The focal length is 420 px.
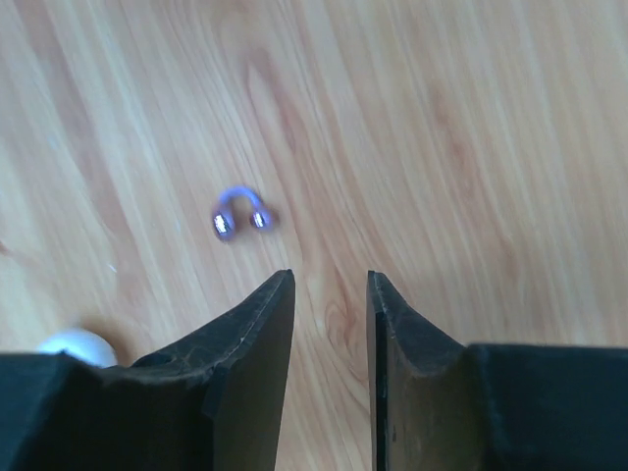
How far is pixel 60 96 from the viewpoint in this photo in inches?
8.44

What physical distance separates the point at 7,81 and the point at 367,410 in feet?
0.807

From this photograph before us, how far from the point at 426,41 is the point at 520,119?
6.1 centimetres

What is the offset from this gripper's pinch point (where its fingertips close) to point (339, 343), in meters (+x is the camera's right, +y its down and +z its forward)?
(0.009, 0.039, 0.070)

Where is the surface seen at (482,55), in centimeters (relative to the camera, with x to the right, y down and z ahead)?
(8.3, -8.9, 20.1)

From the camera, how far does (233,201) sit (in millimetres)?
214

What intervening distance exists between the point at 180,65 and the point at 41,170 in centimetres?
8.8

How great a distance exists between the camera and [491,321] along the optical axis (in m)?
0.214

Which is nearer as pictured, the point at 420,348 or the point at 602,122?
the point at 420,348

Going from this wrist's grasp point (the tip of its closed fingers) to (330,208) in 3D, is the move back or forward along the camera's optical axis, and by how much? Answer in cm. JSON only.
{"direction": "forward", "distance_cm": 6.3}

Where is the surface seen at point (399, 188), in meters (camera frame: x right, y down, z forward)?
(0.043, -0.023, 0.210)

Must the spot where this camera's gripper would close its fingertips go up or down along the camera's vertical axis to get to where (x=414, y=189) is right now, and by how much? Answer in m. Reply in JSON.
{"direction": "up", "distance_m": 0.040}

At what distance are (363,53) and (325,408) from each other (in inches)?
7.20

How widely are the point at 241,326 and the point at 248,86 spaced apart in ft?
0.484

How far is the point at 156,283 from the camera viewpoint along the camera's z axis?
0.221 m

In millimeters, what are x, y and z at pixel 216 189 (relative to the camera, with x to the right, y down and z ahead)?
(-48, -23, 215)

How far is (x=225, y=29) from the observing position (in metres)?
0.207

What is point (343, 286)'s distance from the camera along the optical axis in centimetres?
21.6

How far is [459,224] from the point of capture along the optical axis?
0.210 meters

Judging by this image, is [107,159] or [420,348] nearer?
[420,348]

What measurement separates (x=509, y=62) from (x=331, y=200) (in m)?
0.112

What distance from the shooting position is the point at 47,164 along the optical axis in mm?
218

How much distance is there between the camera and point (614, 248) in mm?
207

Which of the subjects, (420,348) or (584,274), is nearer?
(420,348)

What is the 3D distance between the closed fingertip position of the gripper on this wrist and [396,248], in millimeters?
75
